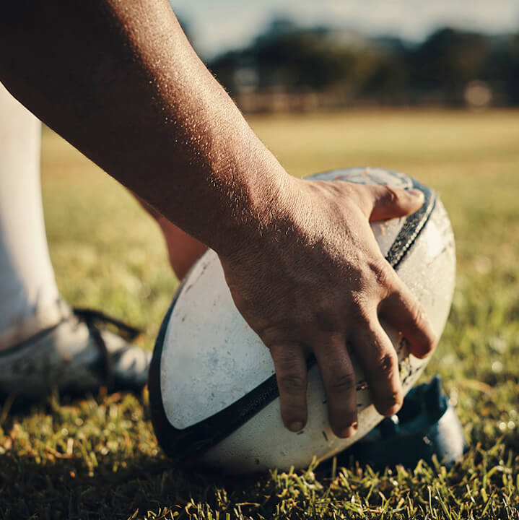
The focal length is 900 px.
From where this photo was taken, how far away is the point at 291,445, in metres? Approximately 0.665 metres.
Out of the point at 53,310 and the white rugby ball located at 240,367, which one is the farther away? The point at 53,310 is the farther one.
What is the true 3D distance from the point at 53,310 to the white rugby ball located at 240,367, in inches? Just about 10.5 inches.
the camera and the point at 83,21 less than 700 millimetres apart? yes
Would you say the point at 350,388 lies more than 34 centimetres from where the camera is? yes
